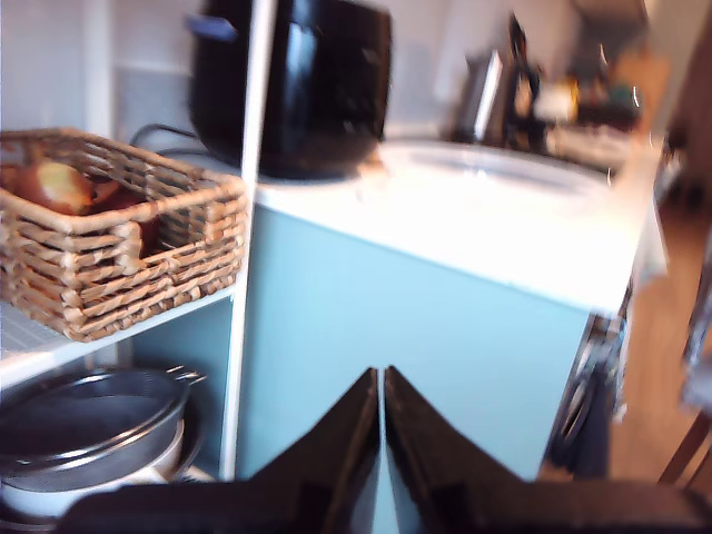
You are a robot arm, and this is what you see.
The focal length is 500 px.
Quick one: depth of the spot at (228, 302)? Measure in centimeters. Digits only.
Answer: 59.1
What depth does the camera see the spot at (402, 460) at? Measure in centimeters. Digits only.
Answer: 9.8
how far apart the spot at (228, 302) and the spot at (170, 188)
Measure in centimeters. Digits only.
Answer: 14.2
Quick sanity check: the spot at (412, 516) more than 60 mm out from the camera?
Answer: Yes
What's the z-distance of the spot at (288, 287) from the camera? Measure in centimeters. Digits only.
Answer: 62.1
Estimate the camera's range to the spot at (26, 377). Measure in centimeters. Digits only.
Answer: 38.4
